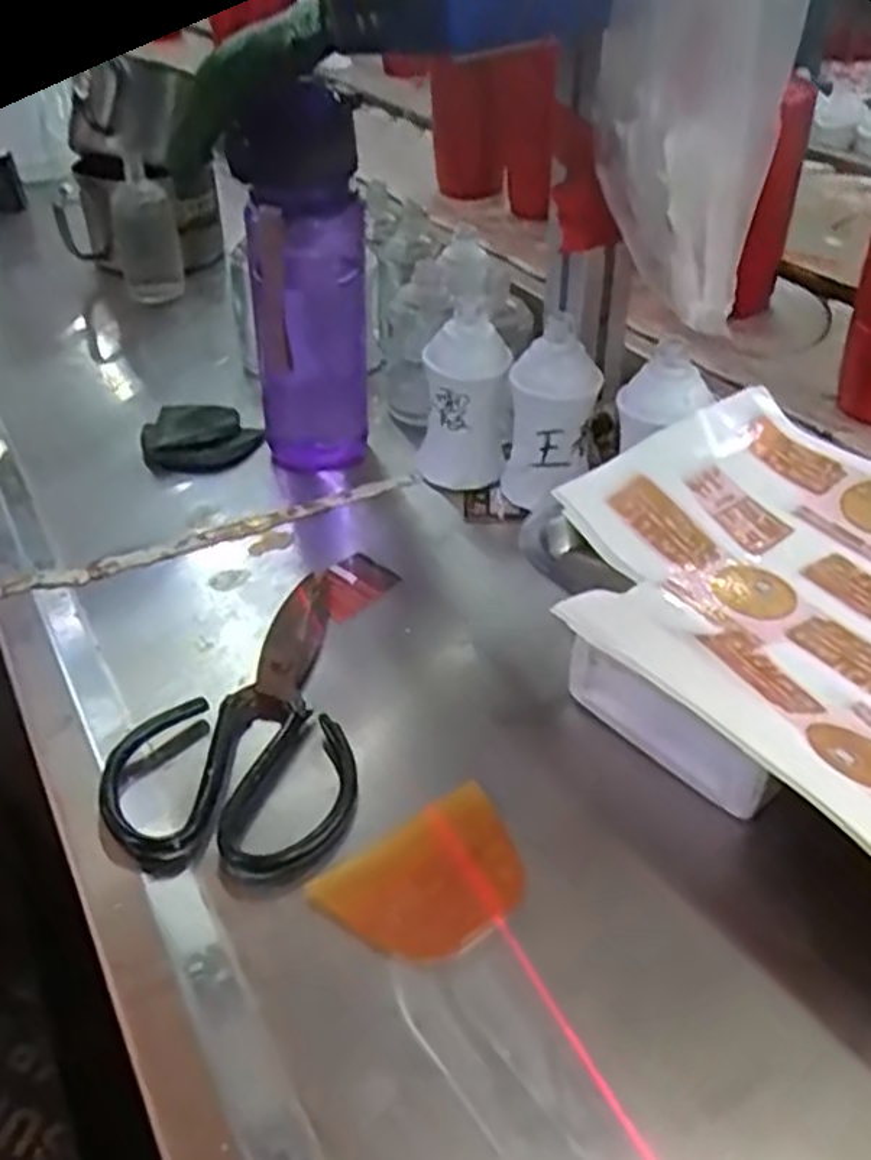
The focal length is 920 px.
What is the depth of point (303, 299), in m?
0.526
